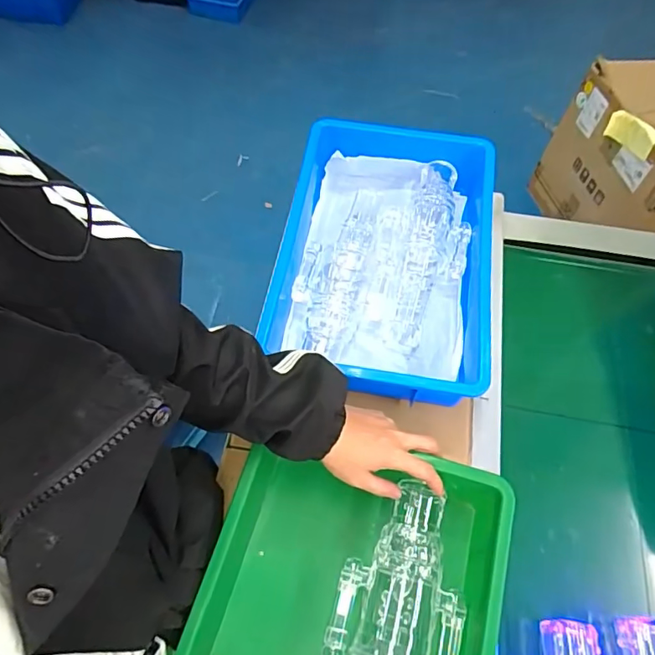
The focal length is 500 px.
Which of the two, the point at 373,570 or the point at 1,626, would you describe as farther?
the point at 373,570

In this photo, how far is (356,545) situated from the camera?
56.9cm

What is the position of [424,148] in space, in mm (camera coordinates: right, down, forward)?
(148, -274, 759)

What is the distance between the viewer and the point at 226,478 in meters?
0.598

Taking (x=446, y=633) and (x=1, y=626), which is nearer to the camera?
(x=1, y=626)

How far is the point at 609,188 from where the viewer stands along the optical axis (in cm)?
112.3

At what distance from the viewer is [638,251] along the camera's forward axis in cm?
83.8

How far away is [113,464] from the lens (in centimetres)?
23.0

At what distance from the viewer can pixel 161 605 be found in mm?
388

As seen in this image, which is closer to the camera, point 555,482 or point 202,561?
point 202,561

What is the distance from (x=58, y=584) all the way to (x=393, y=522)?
368 mm

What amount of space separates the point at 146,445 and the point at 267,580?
386mm

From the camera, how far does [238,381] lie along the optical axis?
45.8cm

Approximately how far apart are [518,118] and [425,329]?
1.787 meters

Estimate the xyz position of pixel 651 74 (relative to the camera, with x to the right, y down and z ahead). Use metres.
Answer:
(0.751, -0.586, 1.150)

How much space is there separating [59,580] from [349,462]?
302 millimetres

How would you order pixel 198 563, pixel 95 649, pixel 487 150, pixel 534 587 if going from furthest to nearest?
pixel 487 150
pixel 534 587
pixel 198 563
pixel 95 649

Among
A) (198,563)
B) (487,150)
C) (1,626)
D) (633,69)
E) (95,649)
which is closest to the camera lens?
(1,626)

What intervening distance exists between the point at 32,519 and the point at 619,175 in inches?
49.17

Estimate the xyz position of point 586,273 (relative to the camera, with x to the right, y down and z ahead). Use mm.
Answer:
(418, -87, 800)

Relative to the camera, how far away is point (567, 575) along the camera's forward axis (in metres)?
0.574

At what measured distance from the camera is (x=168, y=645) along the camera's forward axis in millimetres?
468

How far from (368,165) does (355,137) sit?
48 mm
